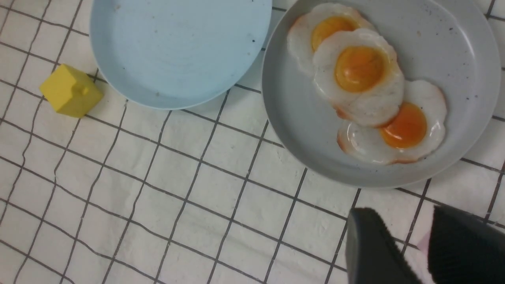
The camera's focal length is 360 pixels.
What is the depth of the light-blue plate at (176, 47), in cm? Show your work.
Physical span ≈ 16.7 cm
Edge pixels: (94, 54), (257, 54)
Apparent span = 257 - 94 = 163 px
Depth = focal length × physical span / apparent span = 360 × 16.7 / 163 = 36.9 cm
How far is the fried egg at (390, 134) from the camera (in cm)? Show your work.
Physical span ≈ 8.4 cm
Edge pixels: (355, 157), (445, 100)
Apparent span = √((445 - 355)² + (157 - 100)²) = 107 px
Depth = focal length × physical span / apparent span = 360 × 8.4 / 107 = 28.3 cm
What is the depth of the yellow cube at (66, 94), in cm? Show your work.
Physical span ≈ 4.6 cm
Edge pixels: (53, 107), (87, 76)
Apparent span = √((87 - 53)² + (107 - 76)²) = 46 px
Depth = focal length × physical span / apparent span = 360 × 4.6 / 46 = 36.0 cm
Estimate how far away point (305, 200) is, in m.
0.314
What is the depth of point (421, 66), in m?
0.302
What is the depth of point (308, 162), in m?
0.305
